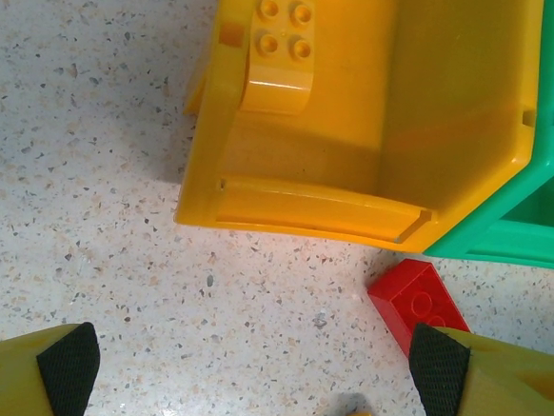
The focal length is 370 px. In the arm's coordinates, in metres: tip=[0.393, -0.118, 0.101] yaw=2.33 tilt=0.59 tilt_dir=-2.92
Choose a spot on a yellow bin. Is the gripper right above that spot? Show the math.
Yellow bin: pixel (365, 108)
Where the gripper would land: (194, 285)
Gap right in the image ~ 0.092 m
Gap up in the image ~ 0.092 m
Image right, in the arm's axes = (cos(yaw), sin(yaw)) = (cos(2.33), sin(2.33)) = (-0.688, 0.725)
Image up, in the arm's axes = (-sin(yaw), cos(yaw)) = (-0.725, -0.688)
Move = gap right * image right + gap up * image up = 0.092 * (-0.688, 0.725) + 0.092 * (-0.725, -0.688) = (-0.130, 0.003) m
New position = tip + move = (0.393, -0.118) + (-0.130, 0.003) = (0.263, -0.115) m
Distance to move = sqrt((-0.130)**2 + 0.003**2) = 0.130 m
Lined up (within 0.02 m)? 0.130 >= 0.02, so no
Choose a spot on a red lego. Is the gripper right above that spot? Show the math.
Red lego: pixel (408, 295)
Where the gripper would land: (194, 285)
Gap right in the image ~ 0.105 m
Gap up in the image ~ -0.007 m
Image right, in the arm's axes = (cos(yaw), sin(yaw)) = (cos(2.33), sin(2.33)) = (-0.688, 0.725)
Image up, in the arm's axes = (-sin(yaw), cos(yaw)) = (-0.725, -0.688)
Move = gap right * image right + gap up * image up = 0.105 * (-0.688, 0.725) + (-0.007) * (-0.725, -0.688) = (-0.067, 0.081) m
New position = tip + move = (0.393, -0.118) + (-0.067, 0.081) = (0.326, -0.037) m
Distance to move = sqrt((-0.067)**2 + 0.081**2) = 0.105 m
Lined up (within 0.02 m)? 0.105 >= 0.02, so no
